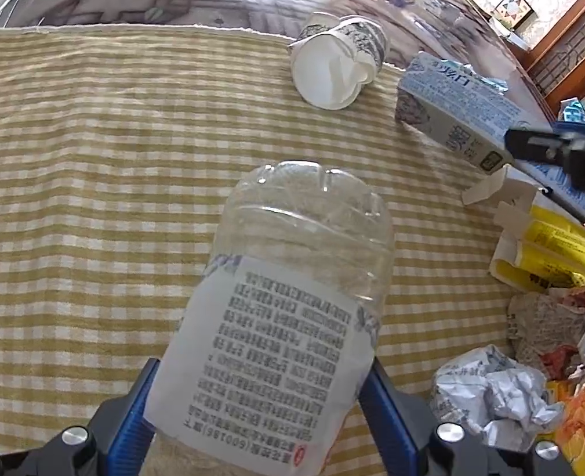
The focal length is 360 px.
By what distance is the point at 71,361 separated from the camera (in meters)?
0.114

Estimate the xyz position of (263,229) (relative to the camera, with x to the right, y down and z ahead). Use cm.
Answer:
(-0.8, -0.3, 9.9)

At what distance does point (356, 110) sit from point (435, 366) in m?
0.167

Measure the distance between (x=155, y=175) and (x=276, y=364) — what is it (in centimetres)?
11.7

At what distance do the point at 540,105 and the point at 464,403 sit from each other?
491mm

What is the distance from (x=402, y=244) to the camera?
0.191 meters

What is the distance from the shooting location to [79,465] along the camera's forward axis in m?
0.056

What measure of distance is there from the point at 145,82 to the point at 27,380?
0.171 m

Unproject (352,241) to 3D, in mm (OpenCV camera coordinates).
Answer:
(18, 1, 105)

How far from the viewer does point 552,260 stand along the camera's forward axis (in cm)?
16.9

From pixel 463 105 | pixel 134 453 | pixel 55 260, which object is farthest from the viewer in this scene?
pixel 463 105

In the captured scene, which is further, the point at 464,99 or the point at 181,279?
the point at 464,99

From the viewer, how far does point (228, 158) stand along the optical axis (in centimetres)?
17.8

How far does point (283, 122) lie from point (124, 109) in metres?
0.091

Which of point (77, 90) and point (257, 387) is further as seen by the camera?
point (77, 90)

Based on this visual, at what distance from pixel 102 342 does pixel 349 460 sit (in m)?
0.116

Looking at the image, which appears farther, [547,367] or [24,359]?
[547,367]

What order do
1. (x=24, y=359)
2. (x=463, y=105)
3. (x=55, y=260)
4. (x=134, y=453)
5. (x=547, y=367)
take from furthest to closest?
(x=463, y=105)
(x=547, y=367)
(x=55, y=260)
(x=24, y=359)
(x=134, y=453)

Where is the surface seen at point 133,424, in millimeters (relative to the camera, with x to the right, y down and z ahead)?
(-40, 46, 75)

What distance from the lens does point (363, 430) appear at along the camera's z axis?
14.0cm

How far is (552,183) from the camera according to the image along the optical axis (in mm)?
180

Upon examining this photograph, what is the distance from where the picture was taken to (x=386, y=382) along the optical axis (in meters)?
0.093

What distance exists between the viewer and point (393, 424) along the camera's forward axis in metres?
0.079
